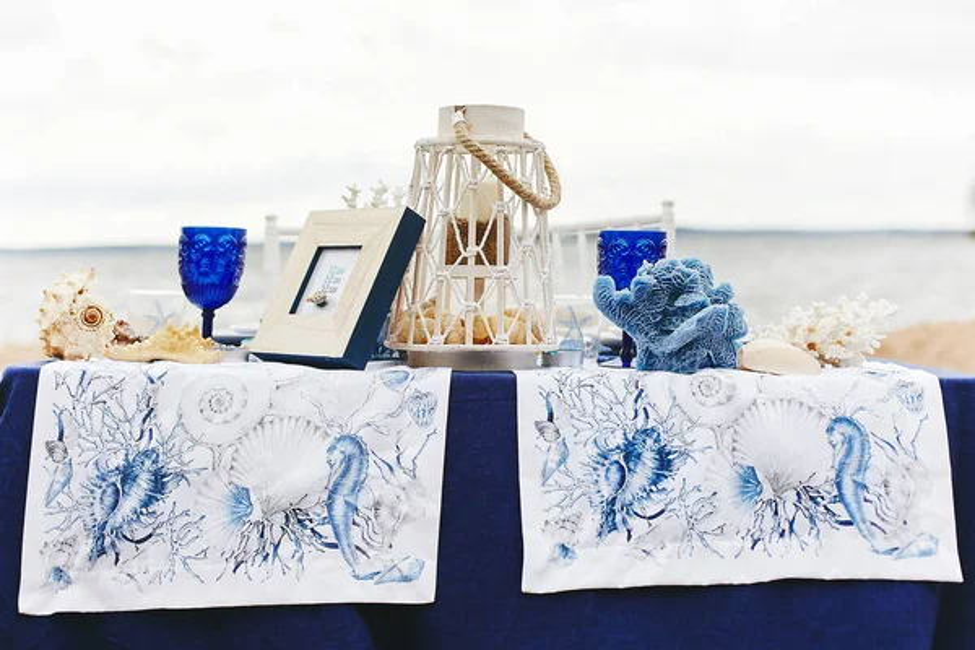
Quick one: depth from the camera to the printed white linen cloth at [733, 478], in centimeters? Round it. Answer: 172 cm from the camera.
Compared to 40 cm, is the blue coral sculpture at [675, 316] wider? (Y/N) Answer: N
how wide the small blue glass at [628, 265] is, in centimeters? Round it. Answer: Approximately 8 cm.
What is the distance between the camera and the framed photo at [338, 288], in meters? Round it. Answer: Roughly 1.77 m.
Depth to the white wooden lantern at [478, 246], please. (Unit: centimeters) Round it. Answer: Estimated at 179 cm.
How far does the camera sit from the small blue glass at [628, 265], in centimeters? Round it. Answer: I'd estimate 188 cm.
